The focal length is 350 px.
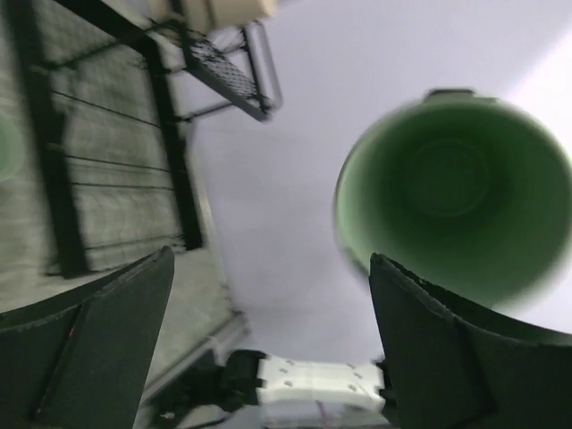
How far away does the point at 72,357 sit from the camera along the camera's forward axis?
80 millimetres

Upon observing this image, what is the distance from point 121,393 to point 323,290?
0.773 meters

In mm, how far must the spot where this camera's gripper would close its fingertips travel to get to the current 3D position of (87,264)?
327

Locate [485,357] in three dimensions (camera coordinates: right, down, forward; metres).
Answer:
(0.036, 0.025, 0.062)

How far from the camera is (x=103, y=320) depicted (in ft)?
0.304

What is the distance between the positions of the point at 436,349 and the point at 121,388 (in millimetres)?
90

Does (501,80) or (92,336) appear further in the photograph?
(501,80)

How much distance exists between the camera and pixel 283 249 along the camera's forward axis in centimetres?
86.9

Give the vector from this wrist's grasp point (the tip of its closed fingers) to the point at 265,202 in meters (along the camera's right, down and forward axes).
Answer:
(-0.041, -0.054, 0.724)

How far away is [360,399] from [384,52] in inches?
27.67

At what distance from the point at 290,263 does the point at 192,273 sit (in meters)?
0.247

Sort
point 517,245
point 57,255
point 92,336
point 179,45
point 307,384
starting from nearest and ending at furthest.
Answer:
point 92,336 → point 517,245 → point 179,45 → point 57,255 → point 307,384

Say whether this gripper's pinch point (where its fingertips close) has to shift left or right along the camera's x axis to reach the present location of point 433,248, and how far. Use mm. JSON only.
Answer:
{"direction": "right", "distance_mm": 82}

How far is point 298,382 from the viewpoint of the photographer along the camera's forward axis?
54.0cm

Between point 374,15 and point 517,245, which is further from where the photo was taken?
point 374,15

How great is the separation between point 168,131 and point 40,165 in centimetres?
29.6

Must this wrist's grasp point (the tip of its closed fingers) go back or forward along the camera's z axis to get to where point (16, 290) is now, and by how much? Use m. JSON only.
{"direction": "forward", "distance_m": 0.234}

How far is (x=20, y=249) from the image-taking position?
39.6 centimetres

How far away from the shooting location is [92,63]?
58.0 cm

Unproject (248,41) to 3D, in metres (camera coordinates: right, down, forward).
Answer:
(-0.066, -0.315, 0.626)

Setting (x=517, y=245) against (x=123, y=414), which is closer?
(x=123, y=414)

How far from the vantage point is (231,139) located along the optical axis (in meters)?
0.885

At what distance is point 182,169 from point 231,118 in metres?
0.269

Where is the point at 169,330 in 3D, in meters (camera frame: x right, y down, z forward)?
(-0.204, 0.201, 0.617)

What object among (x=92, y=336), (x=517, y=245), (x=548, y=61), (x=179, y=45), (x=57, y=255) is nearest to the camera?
(x=92, y=336)

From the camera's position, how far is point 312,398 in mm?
535

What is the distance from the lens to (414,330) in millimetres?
96
